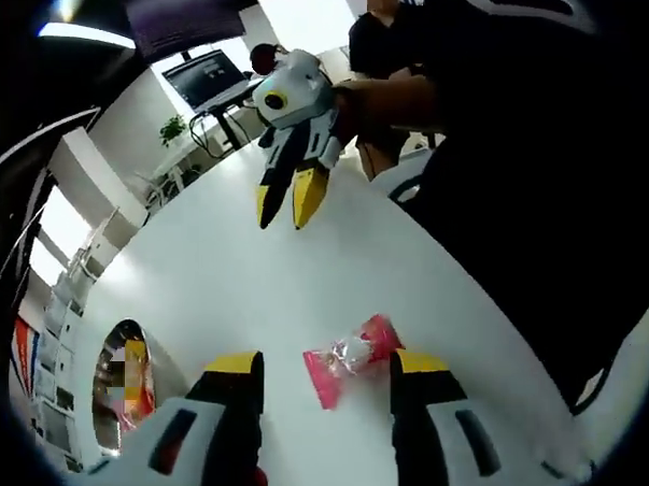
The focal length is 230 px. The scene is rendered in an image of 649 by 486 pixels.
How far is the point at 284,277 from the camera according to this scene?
0.240 meters

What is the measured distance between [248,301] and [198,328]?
8.4 cm

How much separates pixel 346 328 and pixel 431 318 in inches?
2.78

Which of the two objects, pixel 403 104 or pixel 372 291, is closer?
pixel 372 291

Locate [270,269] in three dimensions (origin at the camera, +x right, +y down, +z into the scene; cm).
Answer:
(-6.2, 3.0, 25.6)

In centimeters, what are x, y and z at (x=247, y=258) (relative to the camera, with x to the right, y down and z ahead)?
(-10.1, 2.0, 28.4)

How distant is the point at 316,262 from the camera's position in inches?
9.32

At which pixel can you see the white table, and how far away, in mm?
(223, 295), 258 mm

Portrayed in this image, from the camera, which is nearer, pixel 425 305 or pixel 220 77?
pixel 425 305

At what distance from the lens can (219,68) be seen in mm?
664

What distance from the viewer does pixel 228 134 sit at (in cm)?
86.6

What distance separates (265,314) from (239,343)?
0.043m

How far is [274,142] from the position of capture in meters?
0.264

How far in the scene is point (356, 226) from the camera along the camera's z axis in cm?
24.8

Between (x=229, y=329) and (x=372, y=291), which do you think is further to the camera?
(x=229, y=329)

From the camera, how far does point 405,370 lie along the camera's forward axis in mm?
81

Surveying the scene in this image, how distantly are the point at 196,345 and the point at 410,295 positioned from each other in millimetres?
246

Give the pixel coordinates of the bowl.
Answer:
[123,387]

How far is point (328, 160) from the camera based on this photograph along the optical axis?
8.33 inches
